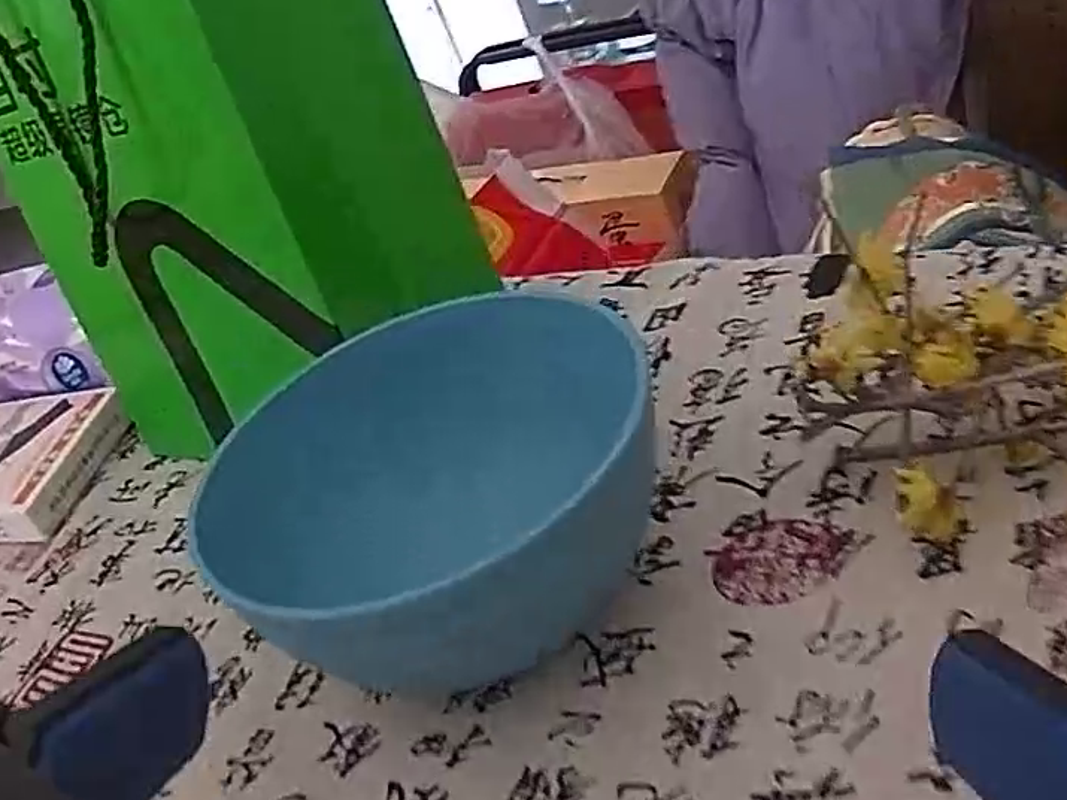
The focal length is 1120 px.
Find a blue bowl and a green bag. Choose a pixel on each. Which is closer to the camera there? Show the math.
Blue bowl: at (440, 494), depth ≈ 38.1 cm
Green bag: at (167, 29), depth ≈ 34.4 cm
Compare the depths: 34.4 < 38.1
Closer to the camera: green bag
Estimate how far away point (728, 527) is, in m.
0.350
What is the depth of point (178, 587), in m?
0.420
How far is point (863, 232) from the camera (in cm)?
75.0
